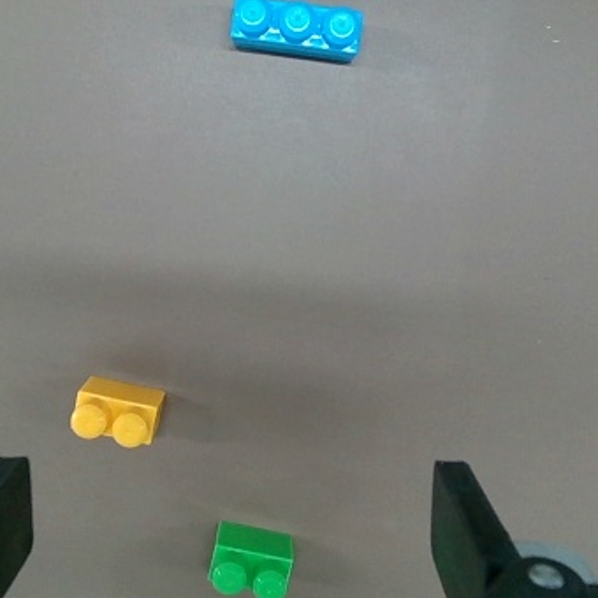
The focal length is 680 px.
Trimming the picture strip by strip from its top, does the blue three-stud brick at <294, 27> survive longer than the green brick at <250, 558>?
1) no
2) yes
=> 1
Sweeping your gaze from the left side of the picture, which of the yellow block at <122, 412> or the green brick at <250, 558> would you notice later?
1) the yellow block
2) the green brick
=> 2
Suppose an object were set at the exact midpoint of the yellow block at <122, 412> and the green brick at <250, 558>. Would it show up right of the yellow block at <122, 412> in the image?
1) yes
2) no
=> 1
